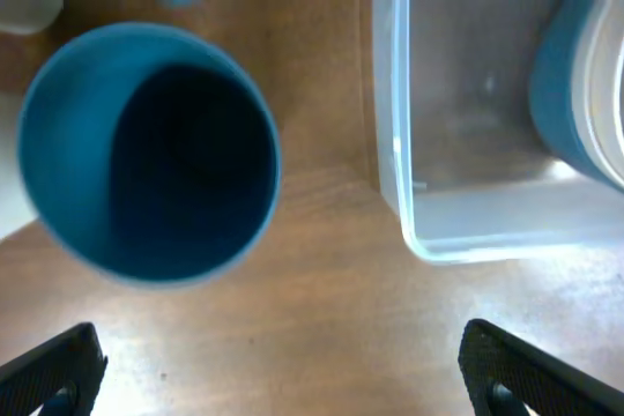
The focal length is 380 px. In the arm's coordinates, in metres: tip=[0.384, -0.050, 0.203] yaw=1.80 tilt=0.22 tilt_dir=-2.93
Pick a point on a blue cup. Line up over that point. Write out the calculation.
Blue cup: pixel (148, 168)
Going straight down, the gripper lands at: (283, 188)
Offset right in the picture ≈ -0.083 m
Offset up in the picture ≈ 0.024 m
Picture right, in the arm's axes = (cos(yaw), sin(yaw)) = (cos(1.80), sin(1.80)) = (-0.227, 0.974)
Picture up, in the arm's axes = (-sin(yaw), cos(yaw)) = (-0.974, -0.227)
Move = offset right × picture right + offset up × picture up = -0.083 × (-0.227, 0.974) + 0.024 × (-0.974, -0.227) = (-0.005, -0.086) m
New position = tip + move = (0.384, -0.050) + (-0.005, -0.086) = (0.379, -0.136) m
Distance to move = √((-0.005)² + (-0.086)²) = 0.086 m
Lined up before moving (within 0.02 m)? 0.086 ≥ 0.02, so no
